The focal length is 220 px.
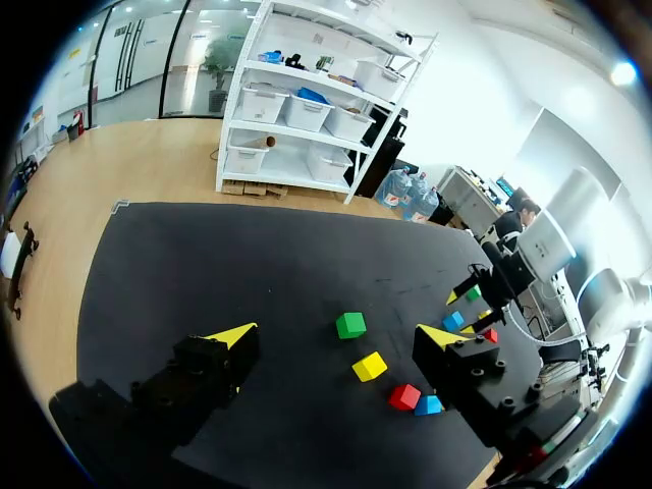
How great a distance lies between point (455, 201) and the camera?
2871mm

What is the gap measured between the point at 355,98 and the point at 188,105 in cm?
221.8

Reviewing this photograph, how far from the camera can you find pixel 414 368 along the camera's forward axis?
29.9 centimetres

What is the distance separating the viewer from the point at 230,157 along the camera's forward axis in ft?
4.096

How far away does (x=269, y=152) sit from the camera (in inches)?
65.66

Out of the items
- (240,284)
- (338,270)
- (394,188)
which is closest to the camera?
(240,284)

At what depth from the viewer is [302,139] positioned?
1.756 m

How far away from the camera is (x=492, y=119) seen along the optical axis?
1920mm

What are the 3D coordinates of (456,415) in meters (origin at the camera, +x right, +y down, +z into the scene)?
(0.219, 0.301, 0.253)

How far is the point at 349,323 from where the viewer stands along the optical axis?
28.6 centimetres

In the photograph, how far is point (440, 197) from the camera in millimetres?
2358

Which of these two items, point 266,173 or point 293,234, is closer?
point 293,234

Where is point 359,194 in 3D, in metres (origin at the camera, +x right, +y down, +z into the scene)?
(0.230, -0.542, 2.061)

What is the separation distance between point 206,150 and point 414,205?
84.73 inches

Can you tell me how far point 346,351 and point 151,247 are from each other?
1.128ft

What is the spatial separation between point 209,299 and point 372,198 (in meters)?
2.103

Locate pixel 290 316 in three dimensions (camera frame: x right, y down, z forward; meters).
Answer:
(-0.063, 0.095, 0.288)

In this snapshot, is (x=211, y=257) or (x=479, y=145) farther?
(x=479, y=145)

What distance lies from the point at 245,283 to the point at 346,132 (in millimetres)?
1432

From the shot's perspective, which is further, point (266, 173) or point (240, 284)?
point (266, 173)

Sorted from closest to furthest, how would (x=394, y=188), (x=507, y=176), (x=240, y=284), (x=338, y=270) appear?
(x=240, y=284) → (x=338, y=270) → (x=394, y=188) → (x=507, y=176)

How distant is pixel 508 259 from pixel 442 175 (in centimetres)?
272.8

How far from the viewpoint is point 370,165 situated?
1.798 meters
